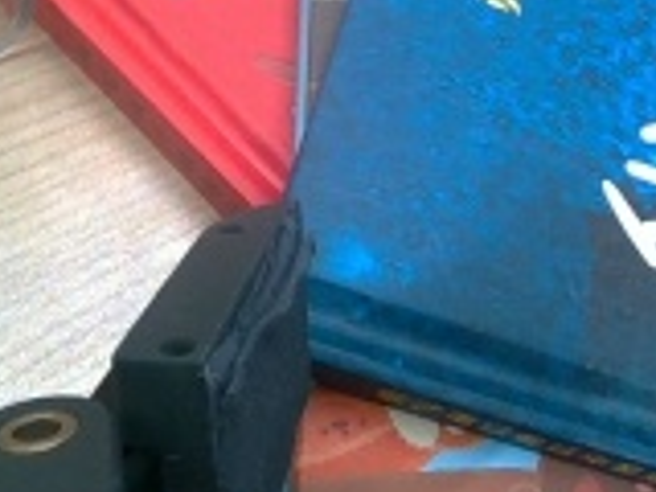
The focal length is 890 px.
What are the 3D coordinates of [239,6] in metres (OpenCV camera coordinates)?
(-0.014, -0.039, 0.150)

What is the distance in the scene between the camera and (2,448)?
0.222 feet

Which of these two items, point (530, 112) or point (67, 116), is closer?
point (530, 112)

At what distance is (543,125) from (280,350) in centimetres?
6.1

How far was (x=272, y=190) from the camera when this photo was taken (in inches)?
5.42

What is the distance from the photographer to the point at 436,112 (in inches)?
4.87

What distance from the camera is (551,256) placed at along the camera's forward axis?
123mm

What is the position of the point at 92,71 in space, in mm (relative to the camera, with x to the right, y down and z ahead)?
(-37, -28, 147)

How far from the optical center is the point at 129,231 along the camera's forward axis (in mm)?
141

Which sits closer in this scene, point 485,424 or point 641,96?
point 485,424

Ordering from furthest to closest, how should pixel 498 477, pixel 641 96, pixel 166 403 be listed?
pixel 641 96 > pixel 498 477 > pixel 166 403

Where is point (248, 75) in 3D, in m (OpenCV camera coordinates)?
(-0.012, -0.027, 0.144)

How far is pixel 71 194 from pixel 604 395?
85 mm

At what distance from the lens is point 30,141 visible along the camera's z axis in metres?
0.144

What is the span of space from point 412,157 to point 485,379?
0.107ft

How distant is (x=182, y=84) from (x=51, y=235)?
0.030 m

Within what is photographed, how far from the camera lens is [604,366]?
11.8 centimetres

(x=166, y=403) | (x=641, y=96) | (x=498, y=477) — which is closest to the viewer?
(x=166, y=403)

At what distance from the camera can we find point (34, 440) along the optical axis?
0.070 meters

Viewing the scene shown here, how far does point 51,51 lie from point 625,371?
0.103m

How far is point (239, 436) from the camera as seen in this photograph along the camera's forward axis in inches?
2.97

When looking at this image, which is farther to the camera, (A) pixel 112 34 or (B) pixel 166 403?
(A) pixel 112 34
